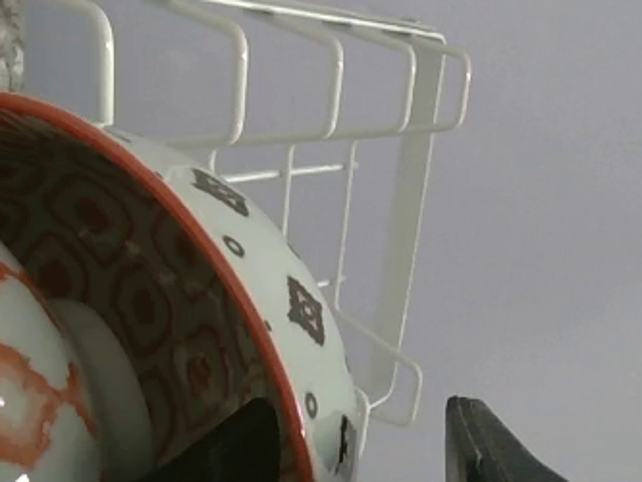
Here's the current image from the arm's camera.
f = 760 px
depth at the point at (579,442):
55.6 centimetres.
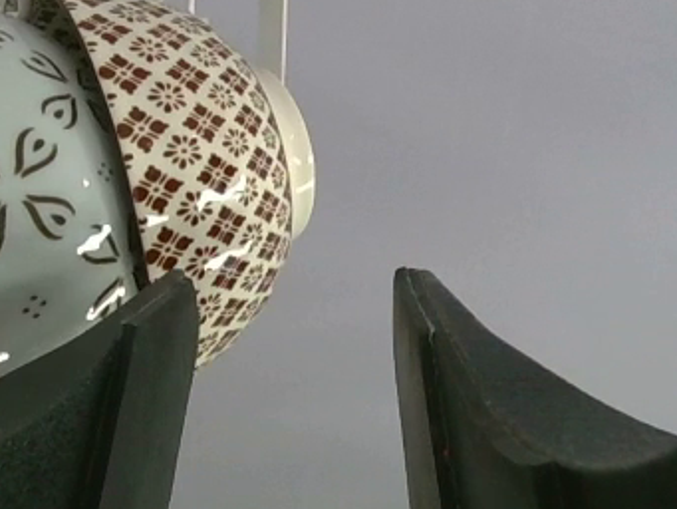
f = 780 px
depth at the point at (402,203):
52.7 centimetres.
